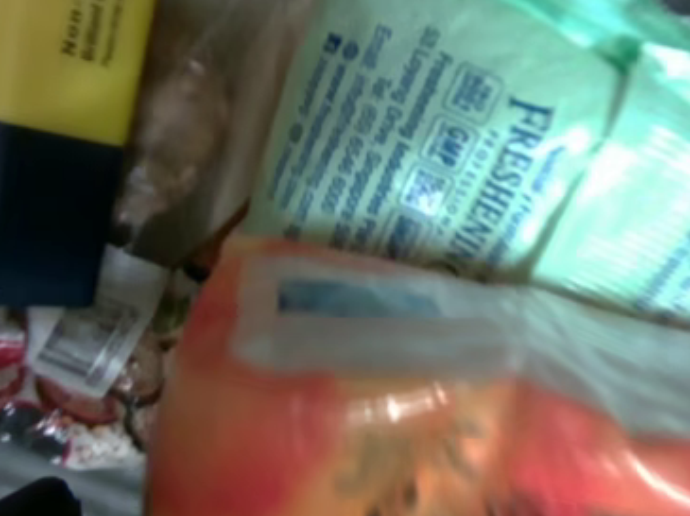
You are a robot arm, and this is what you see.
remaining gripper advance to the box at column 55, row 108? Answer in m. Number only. 0.040
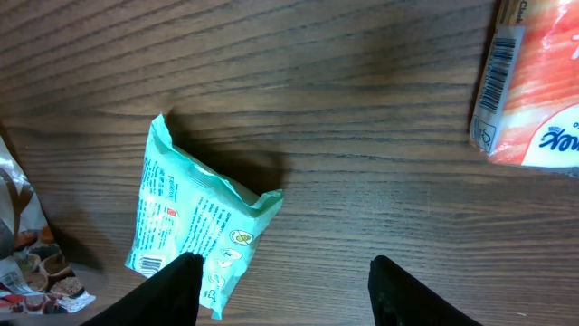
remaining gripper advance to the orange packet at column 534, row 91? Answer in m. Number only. 0.027
